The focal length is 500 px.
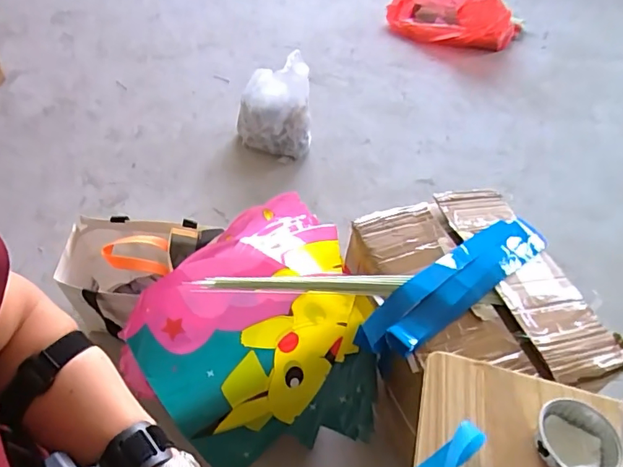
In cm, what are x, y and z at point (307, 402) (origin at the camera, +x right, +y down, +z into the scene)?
(-1.1, 31.0, 91.4)

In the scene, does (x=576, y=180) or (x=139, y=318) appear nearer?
(x=139, y=318)

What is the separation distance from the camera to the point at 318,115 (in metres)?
1.781

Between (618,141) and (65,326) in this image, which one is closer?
(65,326)

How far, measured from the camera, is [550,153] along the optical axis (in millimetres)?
1845

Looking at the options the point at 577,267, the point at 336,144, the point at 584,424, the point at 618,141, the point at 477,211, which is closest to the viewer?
the point at 584,424

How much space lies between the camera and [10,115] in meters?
1.748

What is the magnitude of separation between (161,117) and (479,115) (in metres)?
1.142

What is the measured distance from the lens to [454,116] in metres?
1.912

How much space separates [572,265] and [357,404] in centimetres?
86.8

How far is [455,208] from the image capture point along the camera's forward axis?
1078mm

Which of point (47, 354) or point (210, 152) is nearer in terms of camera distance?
point (47, 354)

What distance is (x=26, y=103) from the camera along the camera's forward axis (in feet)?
5.828

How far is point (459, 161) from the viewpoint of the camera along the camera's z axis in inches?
67.21

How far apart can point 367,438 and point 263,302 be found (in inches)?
13.38

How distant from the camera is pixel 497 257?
99.7 cm

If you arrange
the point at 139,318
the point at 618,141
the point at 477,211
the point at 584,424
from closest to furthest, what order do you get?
the point at 584,424, the point at 139,318, the point at 477,211, the point at 618,141

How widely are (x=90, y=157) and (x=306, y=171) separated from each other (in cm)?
73.8

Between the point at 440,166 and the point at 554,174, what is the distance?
390 mm

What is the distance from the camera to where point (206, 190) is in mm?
1522

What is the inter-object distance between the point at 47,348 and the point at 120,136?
1431mm

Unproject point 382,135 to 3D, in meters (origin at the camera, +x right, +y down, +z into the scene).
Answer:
(0.243, -0.348, 1.804)

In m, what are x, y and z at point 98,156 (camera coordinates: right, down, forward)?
(-0.727, -0.265, 1.622)
